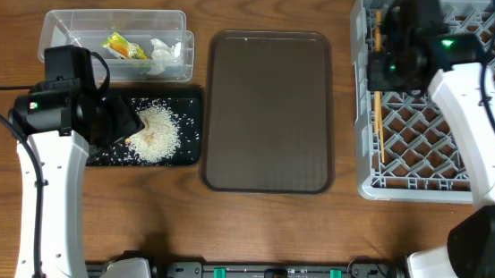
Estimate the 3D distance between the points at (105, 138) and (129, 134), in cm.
4.6
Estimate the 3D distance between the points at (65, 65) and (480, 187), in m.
0.520
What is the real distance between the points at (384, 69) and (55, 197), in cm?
52.9
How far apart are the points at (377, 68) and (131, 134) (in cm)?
42.5
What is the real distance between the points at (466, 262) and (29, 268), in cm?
46.1
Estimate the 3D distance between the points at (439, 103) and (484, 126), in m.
0.072
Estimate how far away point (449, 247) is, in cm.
49.5
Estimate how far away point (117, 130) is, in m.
0.646
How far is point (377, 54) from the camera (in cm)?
69.8
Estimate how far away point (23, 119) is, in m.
0.460
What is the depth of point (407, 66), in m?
0.558
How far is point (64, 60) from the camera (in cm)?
53.4
